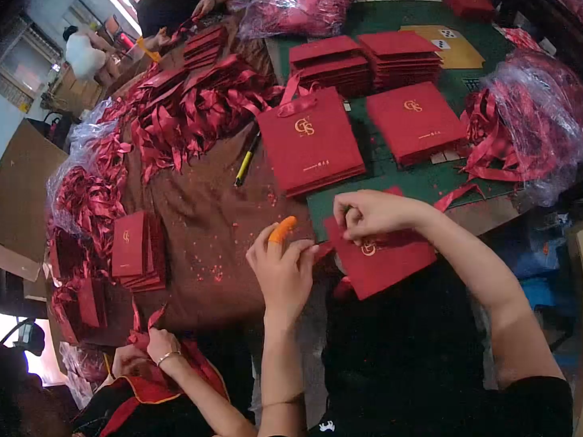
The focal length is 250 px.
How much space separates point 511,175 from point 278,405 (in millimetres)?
577

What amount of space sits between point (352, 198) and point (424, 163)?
0.162m

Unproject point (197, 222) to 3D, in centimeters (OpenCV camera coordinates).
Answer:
(-19.8, 0.8, 49.0)

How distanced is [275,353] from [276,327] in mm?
48

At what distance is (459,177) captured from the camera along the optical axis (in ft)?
1.144

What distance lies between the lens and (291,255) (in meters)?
0.328

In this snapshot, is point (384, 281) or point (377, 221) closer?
point (377, 221)

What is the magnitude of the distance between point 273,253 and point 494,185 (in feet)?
1.298

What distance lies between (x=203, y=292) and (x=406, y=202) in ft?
1.328

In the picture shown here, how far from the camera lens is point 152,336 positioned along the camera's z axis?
0.396 meters

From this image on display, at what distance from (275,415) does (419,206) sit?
381 millimetres

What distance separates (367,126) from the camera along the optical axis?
0.418 meters

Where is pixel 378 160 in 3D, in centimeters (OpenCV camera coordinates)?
(14.8, -10.3, 39.9)

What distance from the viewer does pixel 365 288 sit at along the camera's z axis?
1.148ft

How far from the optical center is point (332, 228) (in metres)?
0.386

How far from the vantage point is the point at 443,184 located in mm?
356

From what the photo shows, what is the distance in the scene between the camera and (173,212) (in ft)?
1.683

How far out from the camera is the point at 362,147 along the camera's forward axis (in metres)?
0.412

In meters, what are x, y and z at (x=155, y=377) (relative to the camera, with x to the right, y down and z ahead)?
(-0.317, 0.342, 0.397)
